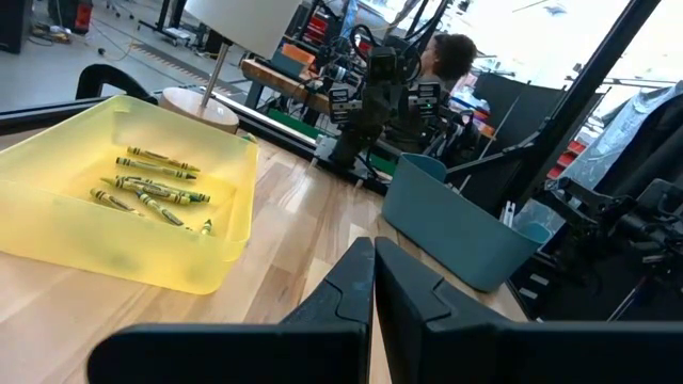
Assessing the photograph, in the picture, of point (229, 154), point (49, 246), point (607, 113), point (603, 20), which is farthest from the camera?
point (603, 20)

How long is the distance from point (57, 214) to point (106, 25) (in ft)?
18.456

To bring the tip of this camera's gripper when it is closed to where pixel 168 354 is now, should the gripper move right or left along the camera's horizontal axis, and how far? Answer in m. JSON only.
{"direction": "left", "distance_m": 0.028}

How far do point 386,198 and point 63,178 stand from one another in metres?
0.460

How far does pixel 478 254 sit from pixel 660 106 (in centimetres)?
245.6

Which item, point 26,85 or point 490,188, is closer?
point 490,188

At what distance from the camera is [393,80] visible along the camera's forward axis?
580 mm

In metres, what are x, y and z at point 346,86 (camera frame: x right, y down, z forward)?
(0.005, -0.190, 0.609)

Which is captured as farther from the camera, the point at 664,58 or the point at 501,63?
the point at 501,63

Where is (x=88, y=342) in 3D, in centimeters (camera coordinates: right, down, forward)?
(-16.6, 9.6, 22.2)

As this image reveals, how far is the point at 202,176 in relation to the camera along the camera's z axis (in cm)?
47.1

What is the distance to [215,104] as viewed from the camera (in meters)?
0.680

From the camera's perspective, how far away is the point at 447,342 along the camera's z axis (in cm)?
5.1

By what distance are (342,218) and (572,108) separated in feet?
1.668

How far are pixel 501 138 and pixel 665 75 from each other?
63.85 inches

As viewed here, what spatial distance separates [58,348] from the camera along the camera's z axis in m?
0.211

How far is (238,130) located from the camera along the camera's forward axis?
72.0 cm

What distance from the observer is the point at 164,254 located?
27.1 cm

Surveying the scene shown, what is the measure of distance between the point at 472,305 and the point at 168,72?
14.970 feet

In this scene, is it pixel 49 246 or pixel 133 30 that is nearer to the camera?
pixel 49 246

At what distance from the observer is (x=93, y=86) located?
1.852 ft

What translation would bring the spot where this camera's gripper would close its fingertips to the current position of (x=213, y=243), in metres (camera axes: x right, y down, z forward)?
(-0.111, 0.019, 0.159)

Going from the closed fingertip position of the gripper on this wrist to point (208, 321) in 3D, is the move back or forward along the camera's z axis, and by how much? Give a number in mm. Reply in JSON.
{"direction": "forward", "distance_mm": 169}

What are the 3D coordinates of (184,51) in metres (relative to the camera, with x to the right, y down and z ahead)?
(-2.307, -2.070, 4.959)

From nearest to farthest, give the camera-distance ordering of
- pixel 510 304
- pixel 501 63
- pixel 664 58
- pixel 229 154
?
pixel 229 154
pixel 510 304
pixel 664 58
pixel 501 63

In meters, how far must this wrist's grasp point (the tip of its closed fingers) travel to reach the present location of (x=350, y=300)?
0.045

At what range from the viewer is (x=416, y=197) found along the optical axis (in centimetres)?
58.5
